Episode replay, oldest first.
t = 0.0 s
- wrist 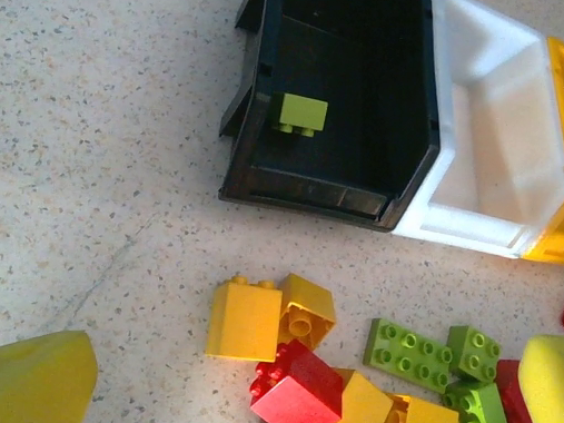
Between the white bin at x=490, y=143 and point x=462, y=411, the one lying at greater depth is the white bin at x=490, y=143.
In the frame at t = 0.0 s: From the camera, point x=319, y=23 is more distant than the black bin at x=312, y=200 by 0.07 meters.
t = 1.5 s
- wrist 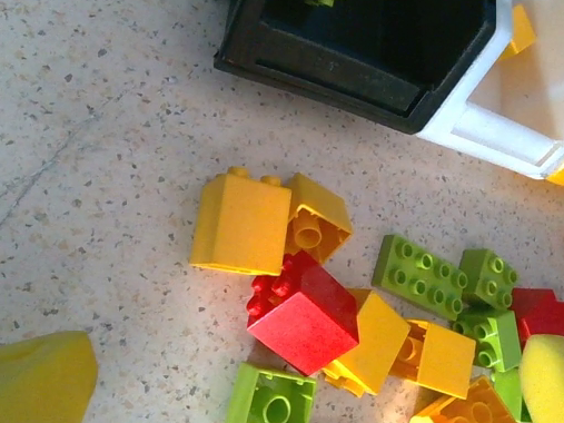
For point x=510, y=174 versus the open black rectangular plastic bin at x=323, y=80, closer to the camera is the open black rectangular plastic bin at x=323, y=80.
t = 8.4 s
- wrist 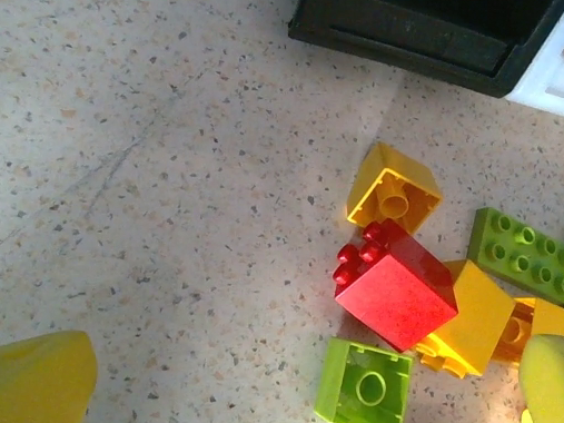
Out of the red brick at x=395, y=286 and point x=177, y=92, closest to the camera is the red brick at x=395, y=286.
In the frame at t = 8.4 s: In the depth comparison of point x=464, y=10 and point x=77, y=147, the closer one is point x=77, y=147.
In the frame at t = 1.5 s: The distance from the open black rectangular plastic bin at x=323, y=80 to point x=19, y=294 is 0.16 meters.
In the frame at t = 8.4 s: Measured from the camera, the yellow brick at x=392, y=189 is 0.19 meters away.
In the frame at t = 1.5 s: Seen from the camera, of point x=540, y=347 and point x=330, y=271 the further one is point x=330, y=271.
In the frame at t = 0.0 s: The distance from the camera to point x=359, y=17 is 0.33 meters.
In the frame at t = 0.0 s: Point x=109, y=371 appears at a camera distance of 0.23 meters.
